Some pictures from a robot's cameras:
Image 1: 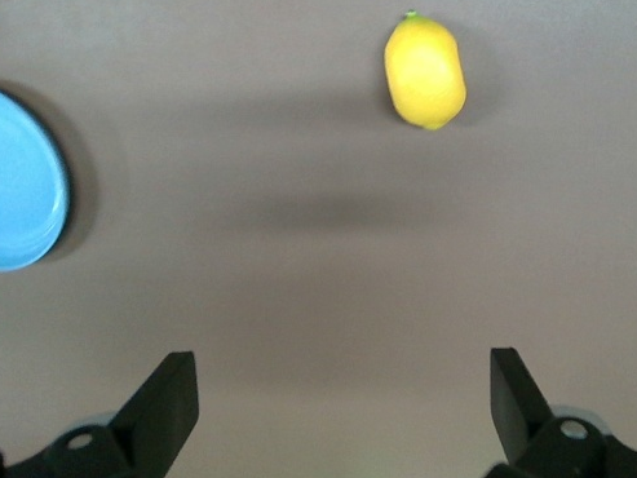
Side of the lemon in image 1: right.
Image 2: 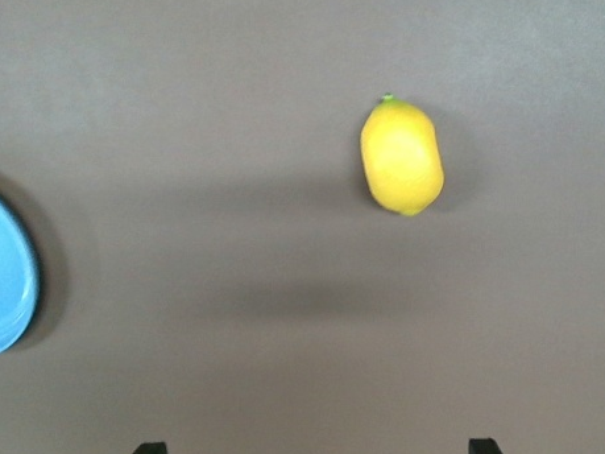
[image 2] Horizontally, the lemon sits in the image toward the right.
